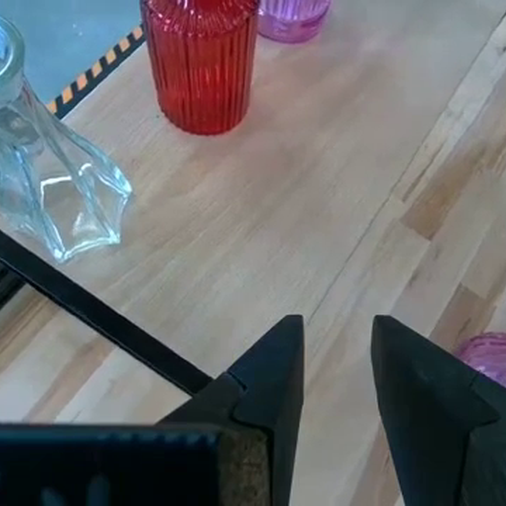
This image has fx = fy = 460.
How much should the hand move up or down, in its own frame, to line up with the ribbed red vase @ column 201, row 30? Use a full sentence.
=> For the arm to point straight at the ribbed red vase @ column 201, row 30, its up/down shift in the gripper's own frame is 8.4 centimeters up.
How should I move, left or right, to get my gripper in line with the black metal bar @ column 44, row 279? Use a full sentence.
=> With the gripper as reference, the black metal bar @ column 44, row 279 sits to the left.
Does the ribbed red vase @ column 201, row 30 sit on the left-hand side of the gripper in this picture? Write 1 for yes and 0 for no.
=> 1
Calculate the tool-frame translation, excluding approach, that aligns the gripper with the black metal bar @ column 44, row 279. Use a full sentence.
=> Aligning the claw with the black metal bar @ column 44, row 279 in the gripper's frame takes 13.7 centimeters left and 3.0 centimeters down.
